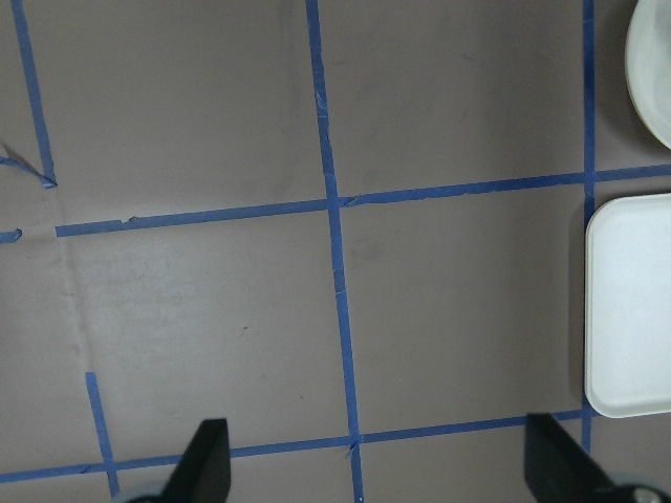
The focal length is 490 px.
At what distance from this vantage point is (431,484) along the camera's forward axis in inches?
19.92

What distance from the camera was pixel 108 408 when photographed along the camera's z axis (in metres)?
0.47

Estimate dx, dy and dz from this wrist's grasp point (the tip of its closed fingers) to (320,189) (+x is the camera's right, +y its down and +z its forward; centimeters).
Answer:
(-2.8, -11.4, 28.2)

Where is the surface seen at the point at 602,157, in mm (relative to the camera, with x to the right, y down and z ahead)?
(244, -86, 448)

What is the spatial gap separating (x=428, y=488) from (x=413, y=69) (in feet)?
1.36

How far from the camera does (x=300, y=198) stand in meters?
0.44

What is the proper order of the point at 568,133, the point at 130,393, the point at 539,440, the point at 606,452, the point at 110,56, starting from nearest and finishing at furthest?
the point at 539,440 → the point at 110,56 → the point at 568,133 → the point at 130,393 → the point at 606,452

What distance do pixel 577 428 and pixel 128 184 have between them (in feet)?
1.64

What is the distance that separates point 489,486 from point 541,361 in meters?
0.15

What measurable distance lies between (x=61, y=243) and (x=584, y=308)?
0.49 meters

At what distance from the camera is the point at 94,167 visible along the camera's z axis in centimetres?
42.9

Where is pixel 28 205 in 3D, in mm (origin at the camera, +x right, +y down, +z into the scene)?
(-274, -41, 432)

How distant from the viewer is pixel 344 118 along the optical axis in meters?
0.43

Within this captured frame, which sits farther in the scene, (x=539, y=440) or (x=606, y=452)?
(x=606, y=452)

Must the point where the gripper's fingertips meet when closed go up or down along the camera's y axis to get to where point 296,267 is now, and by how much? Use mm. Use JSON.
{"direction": "up", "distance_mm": 43}

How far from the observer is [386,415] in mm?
488

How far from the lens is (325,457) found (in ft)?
1.62

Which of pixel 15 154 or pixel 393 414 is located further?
pixel 393 414

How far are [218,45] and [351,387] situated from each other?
0.34 metres

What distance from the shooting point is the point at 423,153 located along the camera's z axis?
1.443ft

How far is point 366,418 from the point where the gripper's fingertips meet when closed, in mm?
346

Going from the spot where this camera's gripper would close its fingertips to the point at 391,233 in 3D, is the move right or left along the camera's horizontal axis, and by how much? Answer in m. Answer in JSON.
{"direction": "right", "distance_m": 0.038}

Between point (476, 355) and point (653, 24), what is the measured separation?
337 mm

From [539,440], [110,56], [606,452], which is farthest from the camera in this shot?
[606,452]

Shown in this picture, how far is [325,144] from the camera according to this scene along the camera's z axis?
0.43 m

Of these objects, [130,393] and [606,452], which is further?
[606,452]

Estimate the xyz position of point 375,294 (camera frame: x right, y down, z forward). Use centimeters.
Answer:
(3.6, 4.1, 46.4)
